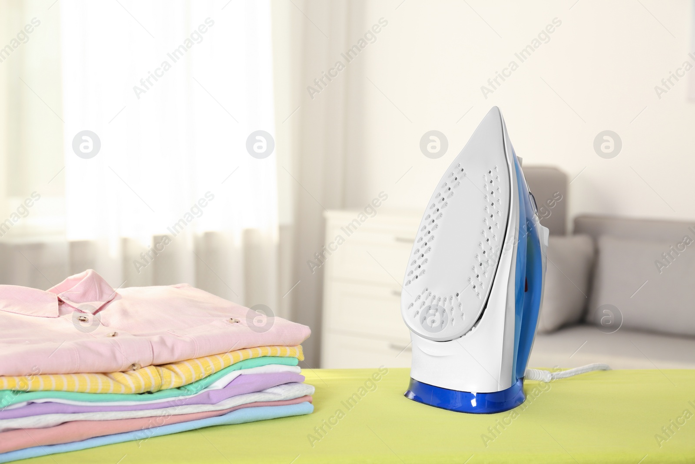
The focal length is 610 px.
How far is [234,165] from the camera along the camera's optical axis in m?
2.42

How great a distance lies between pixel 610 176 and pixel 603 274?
535 mm

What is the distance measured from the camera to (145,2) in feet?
6.79

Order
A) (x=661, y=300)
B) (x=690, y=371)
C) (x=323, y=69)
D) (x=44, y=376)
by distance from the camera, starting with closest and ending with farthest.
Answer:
(x=44, y=376) < (x=690, y=371) < (x=661, y=300) < (x=323, y=69)

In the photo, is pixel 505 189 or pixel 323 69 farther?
pixel 323 69

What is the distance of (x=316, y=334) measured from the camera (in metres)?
2.95

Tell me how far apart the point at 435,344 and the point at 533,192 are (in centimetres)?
163

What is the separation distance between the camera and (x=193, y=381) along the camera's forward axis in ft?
2.11

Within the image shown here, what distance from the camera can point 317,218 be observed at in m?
2.95

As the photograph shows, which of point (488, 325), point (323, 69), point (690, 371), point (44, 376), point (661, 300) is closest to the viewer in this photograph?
point (44, 376)

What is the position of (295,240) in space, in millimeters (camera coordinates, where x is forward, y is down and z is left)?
(2865, 39, 246)

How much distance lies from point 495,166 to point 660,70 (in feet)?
6.74

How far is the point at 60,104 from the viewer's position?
1848mm

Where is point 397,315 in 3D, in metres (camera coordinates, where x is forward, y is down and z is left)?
(2.45, 0.33, -0.20)

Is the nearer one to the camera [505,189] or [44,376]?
[44,376]

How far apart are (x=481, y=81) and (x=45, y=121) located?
5.84 feet

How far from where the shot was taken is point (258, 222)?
2549 mm

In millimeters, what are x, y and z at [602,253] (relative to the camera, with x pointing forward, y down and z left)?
(2186, 78, -914)

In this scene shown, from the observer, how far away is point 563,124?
2.57m

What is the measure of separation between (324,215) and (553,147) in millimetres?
1014

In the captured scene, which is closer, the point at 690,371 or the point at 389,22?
the point at 690,371

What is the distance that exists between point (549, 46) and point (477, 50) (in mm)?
312

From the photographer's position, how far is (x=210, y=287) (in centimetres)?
238
